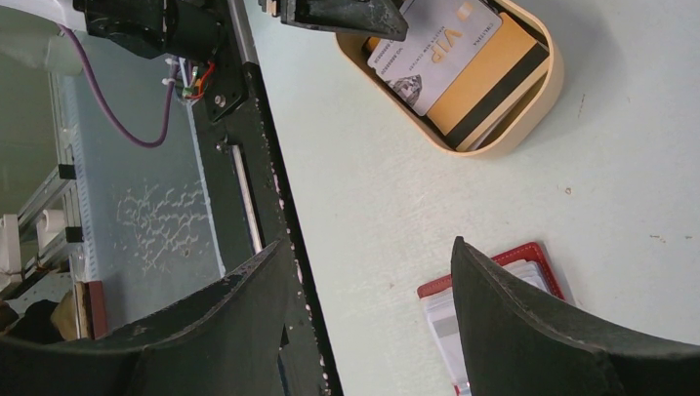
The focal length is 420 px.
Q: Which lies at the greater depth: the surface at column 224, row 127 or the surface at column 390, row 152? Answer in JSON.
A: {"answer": "surface at column 224, row 127"}
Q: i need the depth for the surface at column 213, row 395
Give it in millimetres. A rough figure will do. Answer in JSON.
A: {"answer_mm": 78}
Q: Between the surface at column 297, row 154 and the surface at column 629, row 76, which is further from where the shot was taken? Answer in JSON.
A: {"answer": "surface at column 297, row 154"}
